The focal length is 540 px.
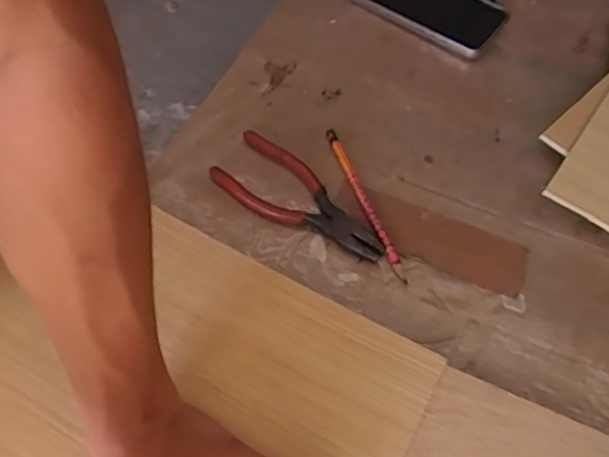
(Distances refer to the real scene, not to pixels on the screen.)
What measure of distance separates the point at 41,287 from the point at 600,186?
0.402 metres

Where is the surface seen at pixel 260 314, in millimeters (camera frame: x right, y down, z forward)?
(-32, 63, 400)

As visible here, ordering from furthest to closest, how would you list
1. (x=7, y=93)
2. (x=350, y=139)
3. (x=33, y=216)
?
(x=350, y=139) → (x=33, y=216) → (x=7, y=93)

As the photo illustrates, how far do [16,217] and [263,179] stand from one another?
0.279 m

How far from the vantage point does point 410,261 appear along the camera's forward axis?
1.400ft

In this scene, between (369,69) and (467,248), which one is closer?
(467,248)

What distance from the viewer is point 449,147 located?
1.599 feet

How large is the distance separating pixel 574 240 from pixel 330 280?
0.649 ft

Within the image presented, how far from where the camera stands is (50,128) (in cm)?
19.9

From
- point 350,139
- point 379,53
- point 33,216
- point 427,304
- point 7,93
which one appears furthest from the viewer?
point 379,53

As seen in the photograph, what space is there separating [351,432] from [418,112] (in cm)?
29.6

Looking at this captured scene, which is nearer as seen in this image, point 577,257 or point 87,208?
point 87,208

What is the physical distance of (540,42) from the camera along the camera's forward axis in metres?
0.578

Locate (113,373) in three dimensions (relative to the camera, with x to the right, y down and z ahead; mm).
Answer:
(-99, 74, 280)

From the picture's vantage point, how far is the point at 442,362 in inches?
14.92

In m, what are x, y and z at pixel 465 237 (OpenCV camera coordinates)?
(0.129, 0.007, 0.436)

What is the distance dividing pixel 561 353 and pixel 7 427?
0.381 m

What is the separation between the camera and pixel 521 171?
46.8 cm

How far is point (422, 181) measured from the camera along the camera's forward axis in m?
0.465

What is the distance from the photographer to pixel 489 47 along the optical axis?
0.584 metres

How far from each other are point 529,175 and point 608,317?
131 millimetres

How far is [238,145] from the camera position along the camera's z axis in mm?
494

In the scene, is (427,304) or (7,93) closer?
(7,93)
